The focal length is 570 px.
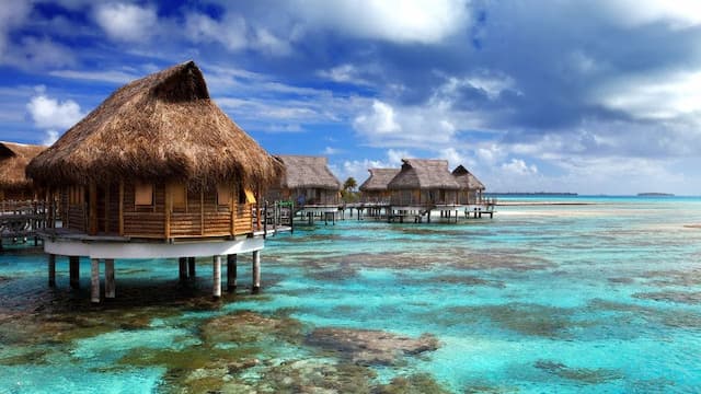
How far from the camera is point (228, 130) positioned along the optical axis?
15.9 meters

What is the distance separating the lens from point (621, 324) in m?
14.0

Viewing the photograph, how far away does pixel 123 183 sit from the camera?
14.4m

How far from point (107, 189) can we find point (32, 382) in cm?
656

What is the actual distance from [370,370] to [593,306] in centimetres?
868

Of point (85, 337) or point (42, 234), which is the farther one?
point (42, 234)

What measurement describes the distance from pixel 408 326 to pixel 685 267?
16.7 m

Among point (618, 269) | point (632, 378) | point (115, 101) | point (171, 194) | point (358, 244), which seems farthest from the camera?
point (358, 244)

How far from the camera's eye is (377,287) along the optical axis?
18.8 meters

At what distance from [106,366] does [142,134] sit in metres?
6.37

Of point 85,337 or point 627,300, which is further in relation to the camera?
point 627,300

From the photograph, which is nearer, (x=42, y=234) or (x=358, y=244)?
(x=42, y=234)

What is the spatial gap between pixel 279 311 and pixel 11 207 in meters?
20.6

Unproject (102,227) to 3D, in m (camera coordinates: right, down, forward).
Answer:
(-6.89, 0.84, 15.71)

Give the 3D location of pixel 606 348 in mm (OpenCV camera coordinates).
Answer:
(5405, 3206, 11961)

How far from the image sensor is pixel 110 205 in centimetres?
1524

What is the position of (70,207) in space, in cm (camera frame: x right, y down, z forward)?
(-865, 32, 1748)

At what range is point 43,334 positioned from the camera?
488 inches

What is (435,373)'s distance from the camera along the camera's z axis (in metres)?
10.2

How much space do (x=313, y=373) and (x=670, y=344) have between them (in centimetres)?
800

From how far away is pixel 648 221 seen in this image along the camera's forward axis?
61.2 meters

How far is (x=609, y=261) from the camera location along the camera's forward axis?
2592 centimetres

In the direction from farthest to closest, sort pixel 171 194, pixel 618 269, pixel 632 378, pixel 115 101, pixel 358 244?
pixel 358 244, pixel 618 269, pixel 115 101, pixel 171 194, pixel 632 378
